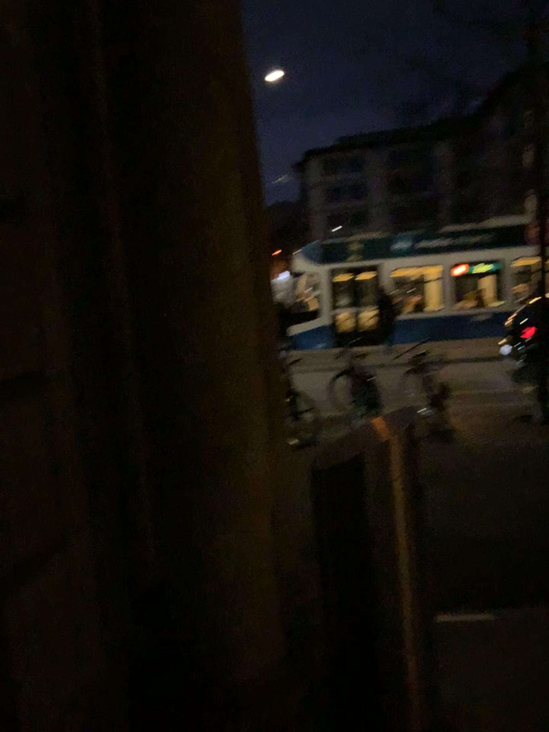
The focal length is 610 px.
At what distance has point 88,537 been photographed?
2.11m

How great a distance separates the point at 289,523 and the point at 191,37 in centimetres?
191

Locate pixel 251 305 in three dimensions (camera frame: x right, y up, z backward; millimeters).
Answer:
(-71, 170, -2000)

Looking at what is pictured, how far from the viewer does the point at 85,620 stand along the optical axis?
6.70ft

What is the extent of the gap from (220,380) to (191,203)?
0.54 metres

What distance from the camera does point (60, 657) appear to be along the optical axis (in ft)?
6.16

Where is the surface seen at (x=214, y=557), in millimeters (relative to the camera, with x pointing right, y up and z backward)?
(-185, -628, -1922)

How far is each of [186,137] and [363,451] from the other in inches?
43.2

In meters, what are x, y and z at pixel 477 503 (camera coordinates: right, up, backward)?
(1.54, -1.09, -4.61)

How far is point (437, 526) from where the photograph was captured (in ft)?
13.6

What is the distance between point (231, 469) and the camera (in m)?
1.91

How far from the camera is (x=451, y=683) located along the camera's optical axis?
2213 millimetres

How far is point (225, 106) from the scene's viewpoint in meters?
1.90

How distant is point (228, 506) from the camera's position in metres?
1.92

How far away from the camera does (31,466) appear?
1798 mm
